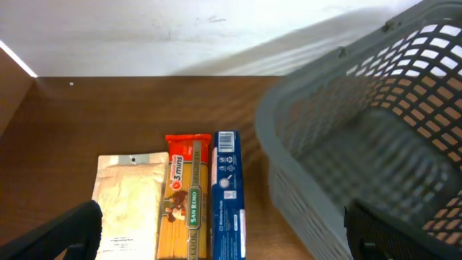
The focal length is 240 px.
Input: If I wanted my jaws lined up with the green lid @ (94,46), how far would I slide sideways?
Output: I don't see any green lid in this image.
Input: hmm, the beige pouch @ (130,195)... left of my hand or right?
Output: left
